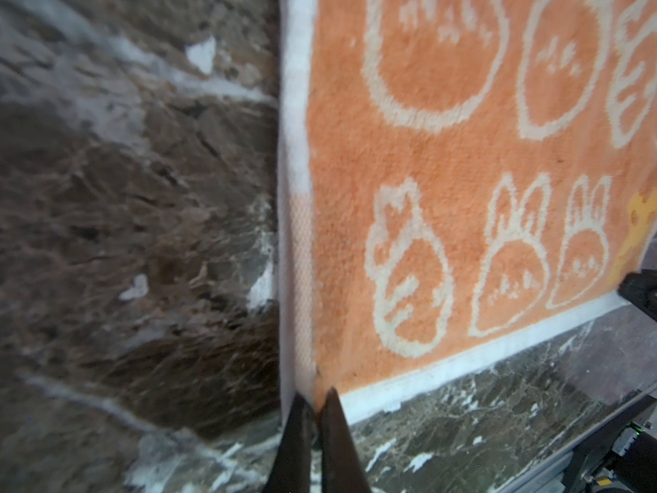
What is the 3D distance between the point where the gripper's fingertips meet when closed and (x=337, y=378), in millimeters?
14

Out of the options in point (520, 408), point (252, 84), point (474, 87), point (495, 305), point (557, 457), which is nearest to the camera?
point (252, 84)

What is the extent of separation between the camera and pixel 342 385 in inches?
4.19

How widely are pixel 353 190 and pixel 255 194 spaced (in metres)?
0.029

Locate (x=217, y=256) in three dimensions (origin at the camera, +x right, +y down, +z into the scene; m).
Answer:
(-0.030, 0.002, 0.072)

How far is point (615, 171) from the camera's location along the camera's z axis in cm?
15.4

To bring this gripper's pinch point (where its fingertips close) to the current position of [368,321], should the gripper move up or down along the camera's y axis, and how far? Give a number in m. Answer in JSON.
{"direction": "up", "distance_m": 0.025}

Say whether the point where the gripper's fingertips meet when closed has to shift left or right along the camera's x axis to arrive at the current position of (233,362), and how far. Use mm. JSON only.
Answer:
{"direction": "left", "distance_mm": 24}

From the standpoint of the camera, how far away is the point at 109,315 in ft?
0.211

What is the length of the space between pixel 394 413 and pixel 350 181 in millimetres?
108

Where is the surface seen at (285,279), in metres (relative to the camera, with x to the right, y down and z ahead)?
(-0.013, 0.009, 0.083)

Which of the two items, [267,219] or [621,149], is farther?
[621,149]

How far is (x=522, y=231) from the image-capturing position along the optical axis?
5.14 inches

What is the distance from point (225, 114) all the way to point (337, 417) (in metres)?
0.080

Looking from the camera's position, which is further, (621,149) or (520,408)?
(520,408)

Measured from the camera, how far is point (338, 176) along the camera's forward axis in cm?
8.0

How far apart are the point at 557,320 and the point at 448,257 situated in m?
0.127

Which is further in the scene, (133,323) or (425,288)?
(425,288)

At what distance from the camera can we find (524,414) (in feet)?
0.700

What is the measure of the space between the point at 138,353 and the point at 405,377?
105 millimetres

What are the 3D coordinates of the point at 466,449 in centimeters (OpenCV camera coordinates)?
(8.9, 12.3, 18.5)

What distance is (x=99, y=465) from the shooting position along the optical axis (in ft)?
0.243

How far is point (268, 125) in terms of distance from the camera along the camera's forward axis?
6.9 cm

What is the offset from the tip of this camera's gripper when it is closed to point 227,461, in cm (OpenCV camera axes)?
(-3.0, 1.9, 0.1)

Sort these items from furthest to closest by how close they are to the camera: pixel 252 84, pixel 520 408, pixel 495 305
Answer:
pixel 520 408 > pixel 495 305 > pixel 252 84

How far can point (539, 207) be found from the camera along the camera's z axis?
5.15 inches

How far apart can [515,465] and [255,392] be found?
0.264m
